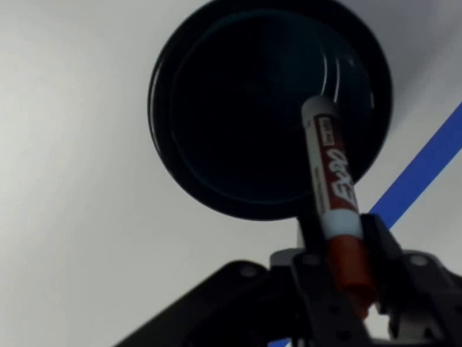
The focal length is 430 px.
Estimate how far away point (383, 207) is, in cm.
31.9
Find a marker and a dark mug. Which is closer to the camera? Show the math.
Marker: at (330, 165), depth ≈ 18.5 cm
Dark mug: at (249, 107), depth ≈ 25.9 cm
Comparison: 18.5 < 25.9
Closer to the camera: marker
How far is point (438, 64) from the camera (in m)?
0.27
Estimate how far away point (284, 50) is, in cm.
24.6
